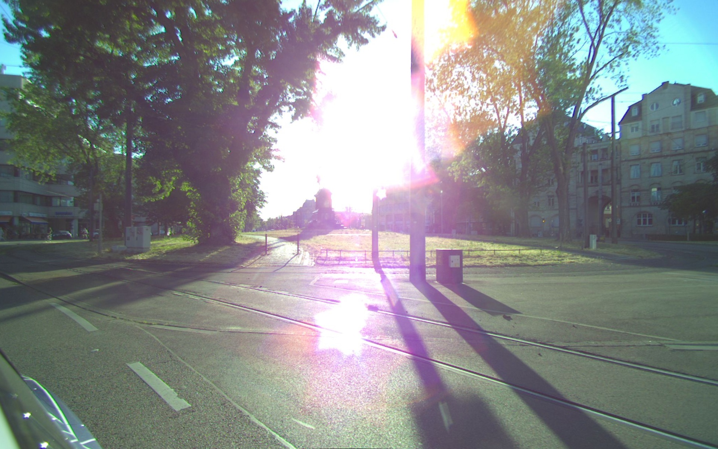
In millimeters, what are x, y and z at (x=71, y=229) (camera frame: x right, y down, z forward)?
(-52594, 1105, 69530)

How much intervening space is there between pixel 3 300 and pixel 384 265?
11359 millimetres

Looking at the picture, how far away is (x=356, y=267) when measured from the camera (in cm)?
1451

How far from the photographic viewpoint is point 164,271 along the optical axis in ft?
45.1

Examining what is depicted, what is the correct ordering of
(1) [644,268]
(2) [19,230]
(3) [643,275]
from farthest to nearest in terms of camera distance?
(2) [19,230], (1) [644,268], (3) [643,275]

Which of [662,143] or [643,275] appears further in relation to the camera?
[662,143]

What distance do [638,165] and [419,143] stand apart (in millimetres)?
73185

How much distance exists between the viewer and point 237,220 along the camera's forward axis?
2152 centimetres

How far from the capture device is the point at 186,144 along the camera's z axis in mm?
18593

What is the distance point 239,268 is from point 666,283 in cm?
1376

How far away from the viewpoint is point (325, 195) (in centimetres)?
5486

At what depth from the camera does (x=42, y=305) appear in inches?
285

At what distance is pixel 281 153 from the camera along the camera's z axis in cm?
2096

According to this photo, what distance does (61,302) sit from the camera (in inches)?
303

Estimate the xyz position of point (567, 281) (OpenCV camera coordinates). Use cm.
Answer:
(588, 157, 1025)

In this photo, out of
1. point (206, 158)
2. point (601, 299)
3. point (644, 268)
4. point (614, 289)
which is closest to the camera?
point (601, 299)

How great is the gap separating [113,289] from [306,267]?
680 centimetres

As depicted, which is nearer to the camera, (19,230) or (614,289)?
(614,289)

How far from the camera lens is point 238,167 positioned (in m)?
20.0

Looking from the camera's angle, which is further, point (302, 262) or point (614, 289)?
point (302, 262)

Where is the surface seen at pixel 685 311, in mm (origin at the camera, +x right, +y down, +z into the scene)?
(5619, 1459, 6314)

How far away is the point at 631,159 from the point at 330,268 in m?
72.5

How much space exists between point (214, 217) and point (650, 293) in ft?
60.4
